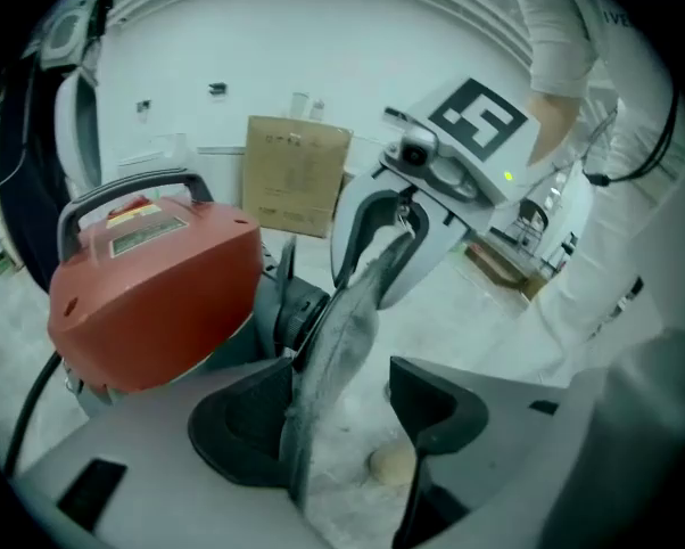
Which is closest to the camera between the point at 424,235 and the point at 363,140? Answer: point at 424,235
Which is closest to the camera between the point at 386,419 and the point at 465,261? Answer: point at 386,419
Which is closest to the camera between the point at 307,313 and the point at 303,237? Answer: point at 307,313
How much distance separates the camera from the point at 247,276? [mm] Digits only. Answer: 112
